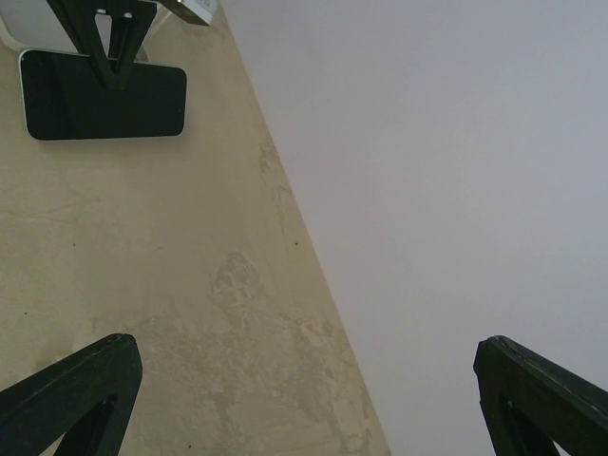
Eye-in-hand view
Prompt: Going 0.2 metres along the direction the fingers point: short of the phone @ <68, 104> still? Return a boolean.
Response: true

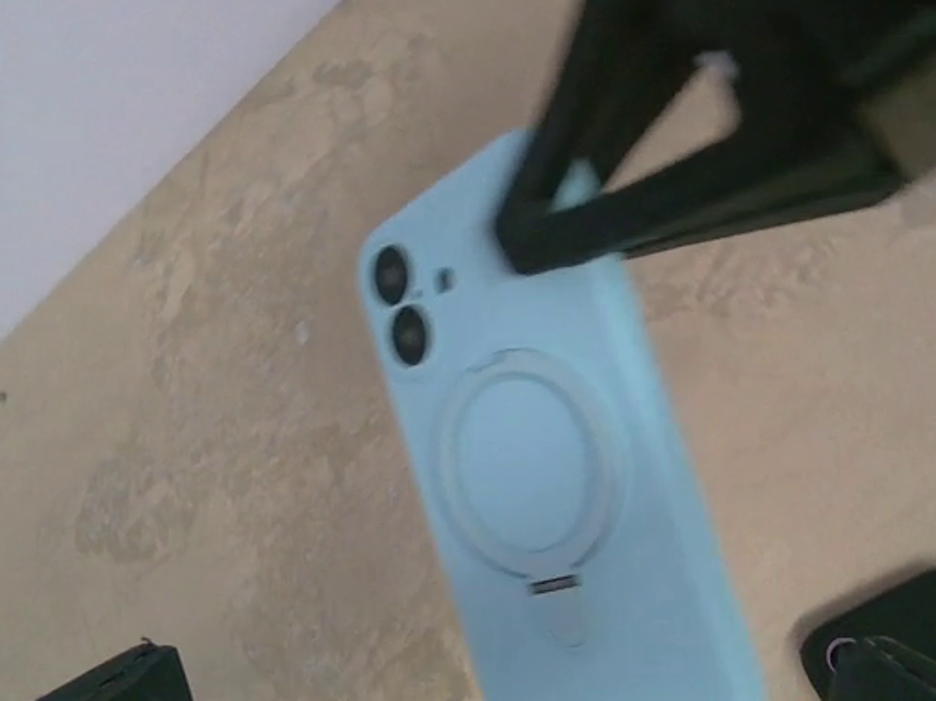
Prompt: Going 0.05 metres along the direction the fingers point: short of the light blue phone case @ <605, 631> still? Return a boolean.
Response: true

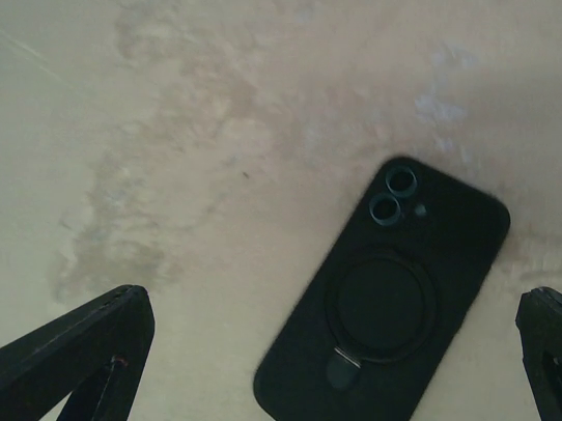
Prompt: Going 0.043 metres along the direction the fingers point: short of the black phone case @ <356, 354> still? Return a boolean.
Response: true

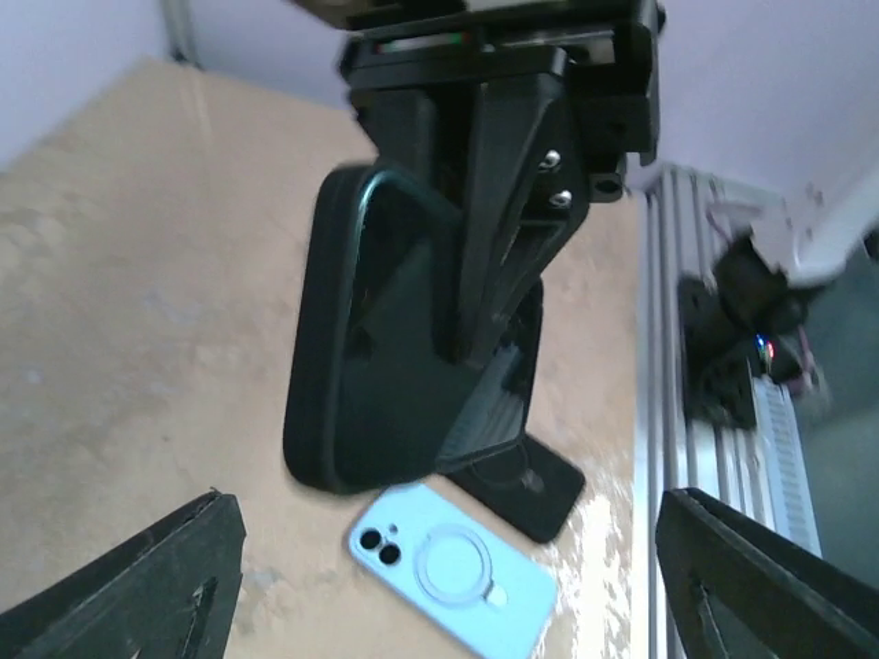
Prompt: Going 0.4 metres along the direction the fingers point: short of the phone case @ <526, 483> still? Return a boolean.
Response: false

